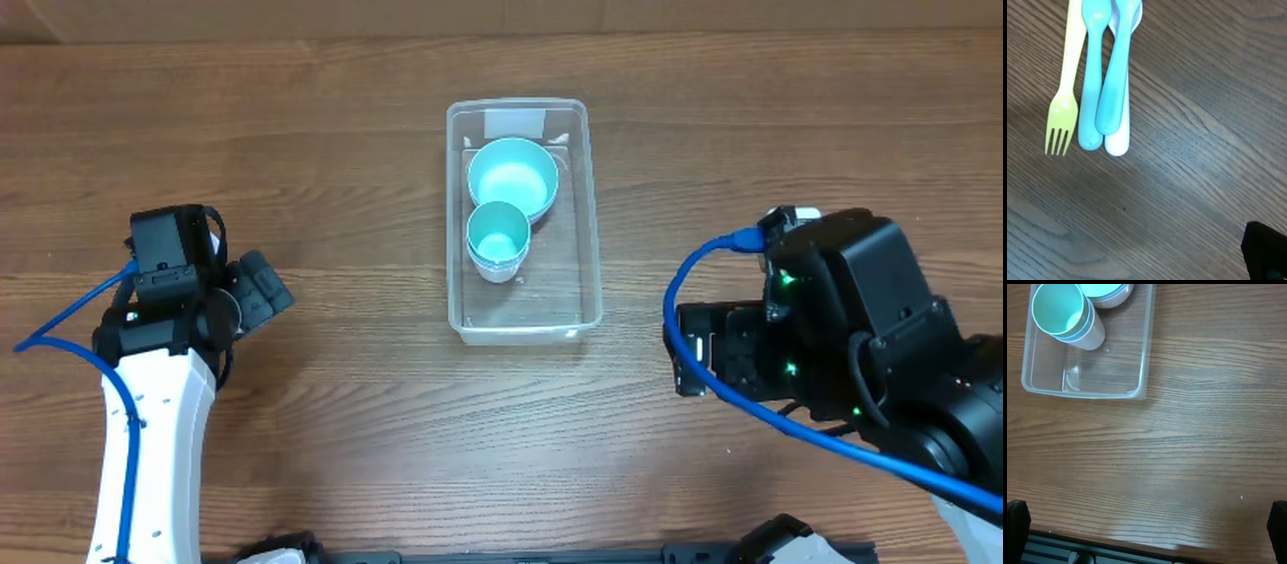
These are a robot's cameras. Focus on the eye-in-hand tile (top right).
From the camera's point of view, which is nearer: the yellow-green fork seen at (1062, 101) or point (1280, 119)?
A. point (1280, 119) B. the yellow-green fork seen at (1062, 101)

B.

How much is the distance from point (1125, 154) to the yellow-green fork seen at (1062, 101)? No need to be exact.

3 in

How far back from the lens is point (1042, 152)?
A. 9 in B. 28 in C. 16 in D. 5 in

A.

In this picture, how far from the camera is point (1162, 26)?
A. 4 in B. 2 in C. 20 in D. 9 in

D.

Please determine how far apart point (1042, 152) and point (1271, 57) are.
A. 5 in B. 9 in

B.

